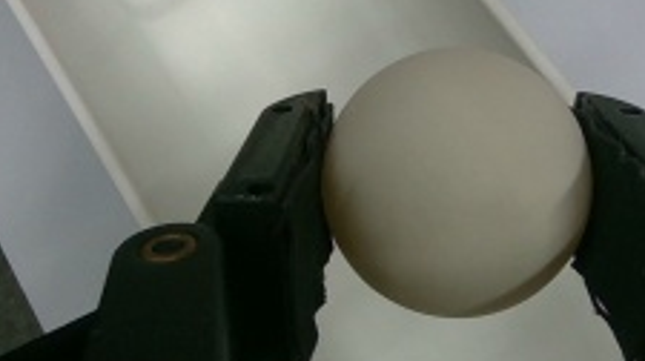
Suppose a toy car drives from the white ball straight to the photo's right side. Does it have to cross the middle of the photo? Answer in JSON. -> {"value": "no"}
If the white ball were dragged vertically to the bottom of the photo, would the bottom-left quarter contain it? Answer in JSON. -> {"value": "no"}
